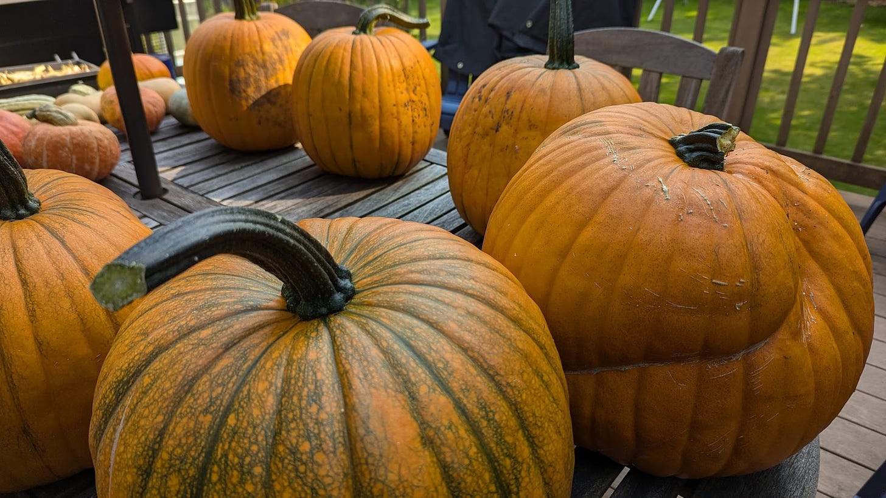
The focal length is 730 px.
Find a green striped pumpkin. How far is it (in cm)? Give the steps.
Position in the image: (328, 370)
Endpoints: (112, 349), (565, 388)
Size in pixels = √((565 − 112)² + (388 − 349)²) = 455 px
Real size ≈ 34.8 cm
Depth = focal length × real size ÷ size in pixels = 730 × 34.8 ÷ 455 = 55.8 cm
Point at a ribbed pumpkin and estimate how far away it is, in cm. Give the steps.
Position in the image: (687, 289)
Endpoints: (552, 135), (818, 432)
Size in pixels = √((818 − 552)² + (432 − 135)²) = 399 px
Real size ≈ 38.8 cm
Depth = focal length × real size ÷ size in pixels = 730 × 38.8 ÷ 399 = 71.0 cm
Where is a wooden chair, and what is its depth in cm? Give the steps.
Position in the image: (667, 63)
Endpoints: (575, 34), (734, 84)
Size in pixels = √((734 − 575)² + (84 − 34)²) = 167 px
Real size ≈ 34.4 cm
Depth = focal length × real size ÷ size in pixels = 730 × 34.4 ÷ 167 = 150.4 cm
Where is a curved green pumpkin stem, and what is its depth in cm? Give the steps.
Position in the image: (236, 239)
Endpoints: (108, 263), (350, 274)
Size in pixels = √((350 − 108)² + (274 − 263)²) = 242 px
Real size ≈ 16.7 cm
Depth = focal length × real size ÷ size in pixels = 730 × 16.7 ÷ 242 = 50.4 cm
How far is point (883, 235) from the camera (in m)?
2.042
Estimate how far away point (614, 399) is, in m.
0.727
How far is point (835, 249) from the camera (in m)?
0.720
